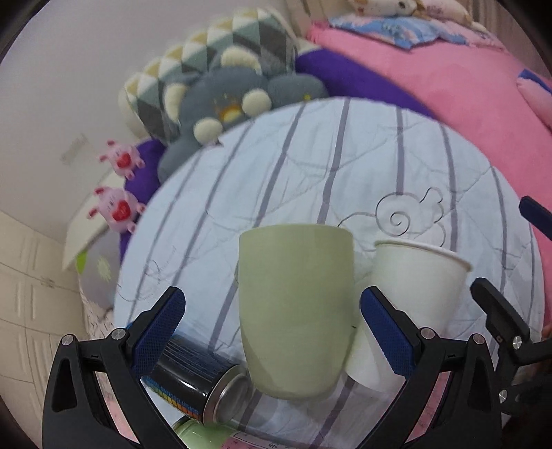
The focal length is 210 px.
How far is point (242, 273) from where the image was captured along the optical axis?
12.4 centimetres

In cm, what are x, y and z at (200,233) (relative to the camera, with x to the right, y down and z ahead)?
(-7.8, 0.8, 22.4)

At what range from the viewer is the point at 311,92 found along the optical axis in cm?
54.5

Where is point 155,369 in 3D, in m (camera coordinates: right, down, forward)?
(-0.089, 0.109, 0.118)

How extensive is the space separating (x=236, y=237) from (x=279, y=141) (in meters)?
0.122

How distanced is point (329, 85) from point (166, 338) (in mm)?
671

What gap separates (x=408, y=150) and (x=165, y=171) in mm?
658

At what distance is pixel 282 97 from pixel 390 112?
47.1 centimetres

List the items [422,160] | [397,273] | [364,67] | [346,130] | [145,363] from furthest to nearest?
[364,67] → [346,130] → [422,160] → [397,273] → [145,363]

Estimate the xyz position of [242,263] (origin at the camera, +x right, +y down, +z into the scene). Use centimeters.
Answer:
(-1.8, 2.2, 12.6)

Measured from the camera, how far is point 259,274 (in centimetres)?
11.3

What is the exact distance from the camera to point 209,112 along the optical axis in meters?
0.594

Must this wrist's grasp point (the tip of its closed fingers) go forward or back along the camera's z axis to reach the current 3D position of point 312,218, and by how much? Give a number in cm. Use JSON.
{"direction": "forward", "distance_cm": 5.8}

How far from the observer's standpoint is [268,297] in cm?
10.8

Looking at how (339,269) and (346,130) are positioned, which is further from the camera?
(346,130)

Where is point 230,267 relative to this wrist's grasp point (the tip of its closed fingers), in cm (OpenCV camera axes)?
(-3.9, 0.4, 6.7)

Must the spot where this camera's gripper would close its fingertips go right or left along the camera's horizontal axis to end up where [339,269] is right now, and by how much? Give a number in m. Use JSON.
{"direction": "right", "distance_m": 0.037}

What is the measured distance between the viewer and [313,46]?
600mm

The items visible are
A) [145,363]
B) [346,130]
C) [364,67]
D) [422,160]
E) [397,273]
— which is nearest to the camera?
[145,363]

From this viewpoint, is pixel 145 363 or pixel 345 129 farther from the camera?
pixel 345 129

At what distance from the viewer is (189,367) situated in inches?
4.77

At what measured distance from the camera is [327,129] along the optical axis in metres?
0.220

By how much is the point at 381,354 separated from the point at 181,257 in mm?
210

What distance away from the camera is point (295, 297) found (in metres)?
0.104

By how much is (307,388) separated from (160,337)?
0.083 metres

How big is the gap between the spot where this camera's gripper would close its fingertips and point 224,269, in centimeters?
8.2

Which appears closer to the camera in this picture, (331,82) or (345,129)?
(345,129)
